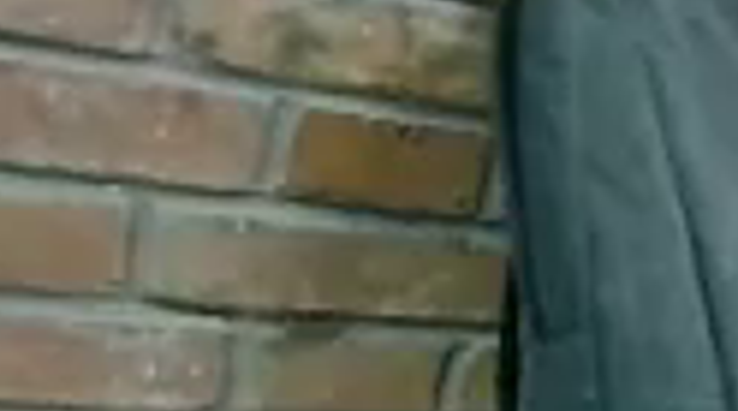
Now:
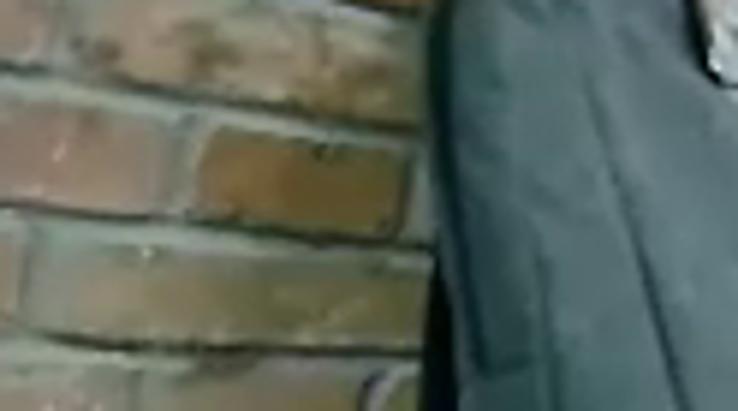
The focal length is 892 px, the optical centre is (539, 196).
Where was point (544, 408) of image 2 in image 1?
[588, 371]
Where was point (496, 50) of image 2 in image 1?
[560, 36]
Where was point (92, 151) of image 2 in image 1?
[191, 132]
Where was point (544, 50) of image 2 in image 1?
[608, 36]
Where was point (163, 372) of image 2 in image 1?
[256, 336]
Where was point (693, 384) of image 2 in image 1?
[734, 354]
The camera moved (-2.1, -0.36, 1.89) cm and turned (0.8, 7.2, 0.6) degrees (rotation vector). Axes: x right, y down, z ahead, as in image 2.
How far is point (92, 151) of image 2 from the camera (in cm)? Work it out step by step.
In image 1: (191, 132)
Lens distortion: too large to triangulate
Depth by eye ≈ 37.0 cm
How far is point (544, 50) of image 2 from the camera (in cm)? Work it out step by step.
In image 1: (608, 36)
Lens distortion: small
Corrected for the turn = (608, 36) rotated by (-0.8, -7.2, -0.6) degrees = (494, 49)
Disparity in x = 494 - 544 = -50 px
Pixels from centre = 494 - 539 = -45 px
Depth = (focal length * move right - pixels from centre * move ahead) / disparity = (892 * (-2.1) - (-45) * 1.89) / (-50) = (-1873.2 - (-85.05)) / (-50) = -1788.15 / (-50) = 35.8 cm
